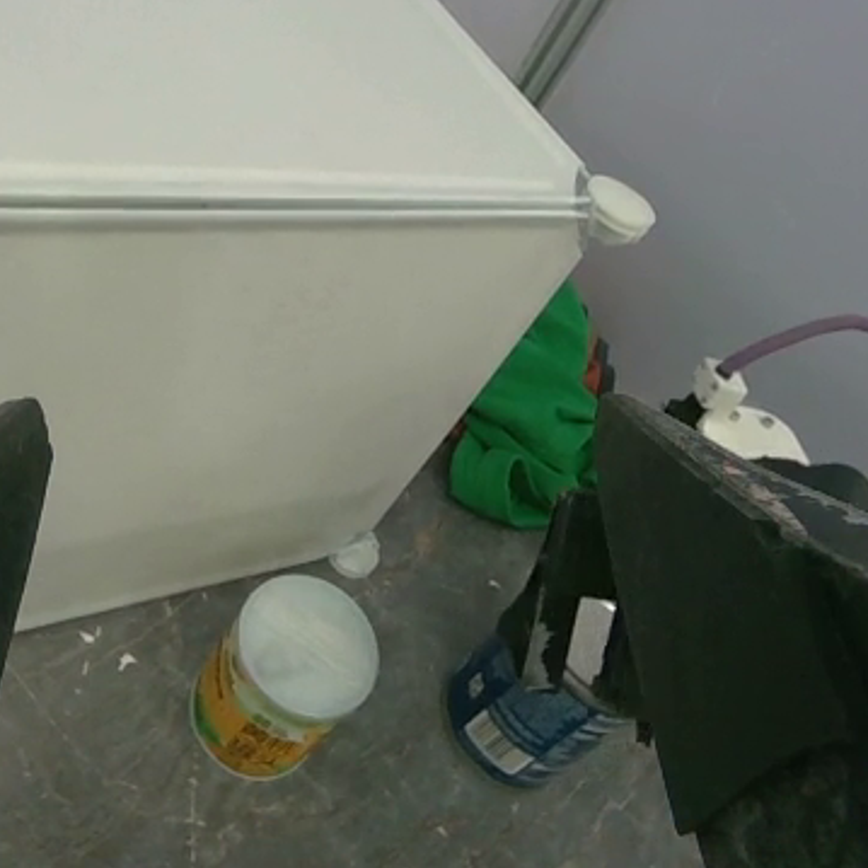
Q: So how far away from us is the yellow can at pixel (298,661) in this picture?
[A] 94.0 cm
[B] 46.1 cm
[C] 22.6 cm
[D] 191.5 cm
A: B
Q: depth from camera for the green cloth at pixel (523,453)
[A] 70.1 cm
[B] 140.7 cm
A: A
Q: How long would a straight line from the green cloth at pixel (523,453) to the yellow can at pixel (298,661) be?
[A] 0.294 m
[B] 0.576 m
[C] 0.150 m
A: A
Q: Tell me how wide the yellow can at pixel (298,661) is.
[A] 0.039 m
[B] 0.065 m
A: B
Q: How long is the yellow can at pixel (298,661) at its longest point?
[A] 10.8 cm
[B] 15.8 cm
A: A
